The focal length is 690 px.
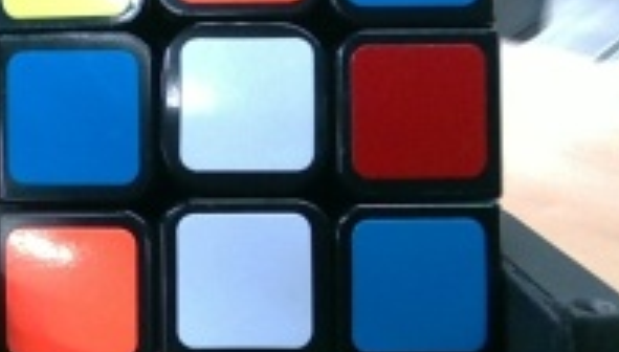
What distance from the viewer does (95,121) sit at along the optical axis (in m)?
0.077

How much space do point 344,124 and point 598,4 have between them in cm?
252.3

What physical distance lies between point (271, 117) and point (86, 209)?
0.024 m

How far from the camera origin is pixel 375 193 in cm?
8.2

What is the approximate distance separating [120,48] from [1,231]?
0.084 ft

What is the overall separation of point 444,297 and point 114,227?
0.126ft

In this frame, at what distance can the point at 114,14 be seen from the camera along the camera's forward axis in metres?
0.078

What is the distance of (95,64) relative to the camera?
77mm

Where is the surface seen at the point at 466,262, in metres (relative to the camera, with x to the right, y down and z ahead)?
(0.017, 0.010, 0.083)

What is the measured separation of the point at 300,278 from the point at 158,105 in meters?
0.026

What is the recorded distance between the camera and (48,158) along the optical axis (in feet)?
0.250

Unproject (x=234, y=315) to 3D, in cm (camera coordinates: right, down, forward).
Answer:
(-0.9, 1.6, 7.8)

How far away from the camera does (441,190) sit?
0.083 meters

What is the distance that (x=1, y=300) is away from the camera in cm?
7.4

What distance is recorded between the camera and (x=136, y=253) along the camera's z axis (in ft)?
0.251

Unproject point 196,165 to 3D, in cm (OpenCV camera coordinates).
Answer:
(-1.3, -0.1, 7.9)

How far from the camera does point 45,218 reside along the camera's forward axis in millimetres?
75
